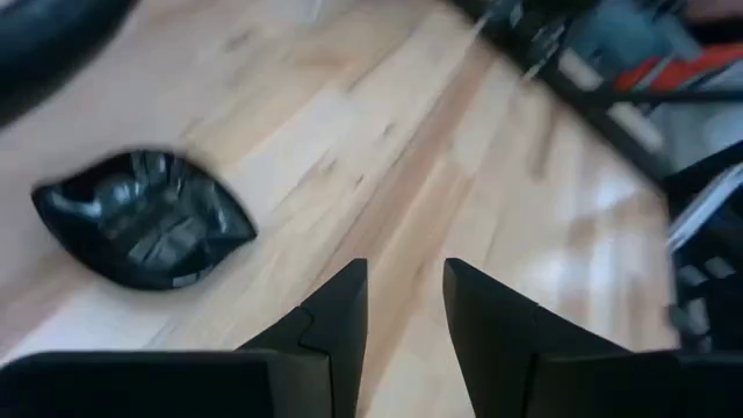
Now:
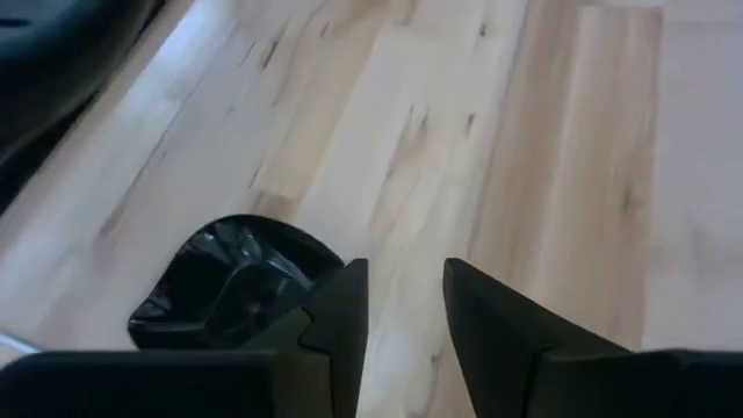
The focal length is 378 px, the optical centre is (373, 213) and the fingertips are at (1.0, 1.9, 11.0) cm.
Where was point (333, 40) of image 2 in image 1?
[291, 68]
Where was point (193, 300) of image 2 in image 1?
[95, 188]
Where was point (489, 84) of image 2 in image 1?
[379, 164]
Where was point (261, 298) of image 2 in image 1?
[181, 226]
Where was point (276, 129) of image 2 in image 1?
[224, 104]
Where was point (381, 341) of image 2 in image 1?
[250, 291]
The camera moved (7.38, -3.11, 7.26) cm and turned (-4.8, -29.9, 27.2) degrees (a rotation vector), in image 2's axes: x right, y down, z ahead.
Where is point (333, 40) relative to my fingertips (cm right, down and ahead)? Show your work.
Match in image 1: (291, 68)
Lens distortion: small
With the camera's turn undone = (291, 68) rotated by (4.8, 29.9, -27.2) degrees = (419, 43)
Parallax in x = 419 - 333 = 86 px
Pixels from centre = 419 - 373 = 46 px
Depth = (focal length × move right - pixels from centre × move ahead) / parallax = (378 × 7.38 - 46 × 7.26) / 86 = (2789.64 - 333.96) / 86 = 2455.68 / 86 = 28.6 cm
Right of the camera = (x - centre x) × depth / focal length = (333 - 373) × 28.6 / 378 = -3.0 cm
Down from the camera = (y - centre y) × depth / focal length = (40 - 213) × 28.6 / 378 = -13.1 cm
From the fingertips = (right, down, depth) - fingertips = (-3.0, -13.1, 28.6) - (1.0, 1.9, 11.0) = (-4.0, -15.0, 17.6) cm
Would closing now pinch that exact spot? no
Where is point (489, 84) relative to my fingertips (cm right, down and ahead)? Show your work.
Match in image 1: (379, 164)
Lens distortion: small
With the camera's turn undone = (379, 164) rotated by (4.8, 29.9, -27.2) degrees = (554, 74)
Parallax in x = 554 - 489 = 65 px
Pixels from centre = 554 - 373 = 181 px
Depth = (focal length × move right - pixels from centre × move ahead) / parallax = (378 × 7.38 - 181 × 7.26) / 65 = (2789.64 - 1314.06) / 65 = 1475.58 / 65 = 22.7 cm
Right of the camera = (x - centre x) × depth / focal length = (489 - 373) × 22.7 / 378 = 7.0 cm
Down from the camera = (y - centre y) × depth / focal length = (84 - 213) × 22.7 / 378 = -7.7 cm
From the fingertips = (right, down, depth) - fingertips = (7.0, -7.7, 22.7) - (1.0, 1.9, 11.0) = (6.0, -9.6, 11.7) cm
Would closing now pinch that exact spot? no
